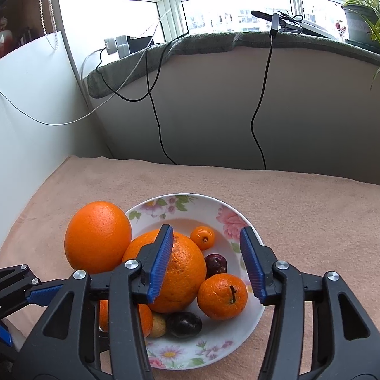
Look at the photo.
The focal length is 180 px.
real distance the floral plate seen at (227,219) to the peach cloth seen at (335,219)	135 mm
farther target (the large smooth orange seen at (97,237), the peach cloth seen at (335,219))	the peach cloth
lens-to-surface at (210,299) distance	106 mm
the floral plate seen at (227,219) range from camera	173 mm
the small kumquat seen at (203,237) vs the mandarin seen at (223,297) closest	the mandarin
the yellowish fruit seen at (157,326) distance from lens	112 mm
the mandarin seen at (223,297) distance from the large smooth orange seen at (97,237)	106 mm
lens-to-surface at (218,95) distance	311 mm
